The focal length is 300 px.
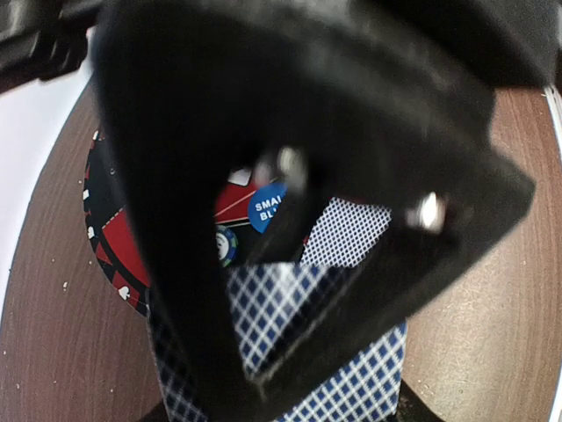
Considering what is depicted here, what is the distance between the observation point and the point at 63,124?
394 millimetres

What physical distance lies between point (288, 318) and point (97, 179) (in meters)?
0.359

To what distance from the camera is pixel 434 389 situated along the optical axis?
18.4 centimetres

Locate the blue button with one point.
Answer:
[266,207]

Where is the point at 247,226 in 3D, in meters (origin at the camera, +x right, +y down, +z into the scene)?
(-0.036, 0.005, 0.254)

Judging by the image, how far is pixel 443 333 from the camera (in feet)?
0.642

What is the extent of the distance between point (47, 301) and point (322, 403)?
39.5 centimetres

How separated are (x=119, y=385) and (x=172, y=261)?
0.302 metres

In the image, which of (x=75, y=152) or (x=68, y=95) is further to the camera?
(x=68, y=95)

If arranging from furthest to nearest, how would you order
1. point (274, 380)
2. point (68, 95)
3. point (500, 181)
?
point (68, 95) → point (274, 380) → point (500, 181)

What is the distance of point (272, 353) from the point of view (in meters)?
0.061

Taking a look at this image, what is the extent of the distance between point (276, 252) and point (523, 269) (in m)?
0.226

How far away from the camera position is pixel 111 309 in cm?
26.1

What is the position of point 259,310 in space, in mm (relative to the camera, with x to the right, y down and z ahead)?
(-6, 20, 62)

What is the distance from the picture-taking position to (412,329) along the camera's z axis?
0.203 metres

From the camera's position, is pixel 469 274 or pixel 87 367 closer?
pixel 469 274

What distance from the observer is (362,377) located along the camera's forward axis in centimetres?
6.2

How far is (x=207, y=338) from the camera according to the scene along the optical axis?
4.2cm
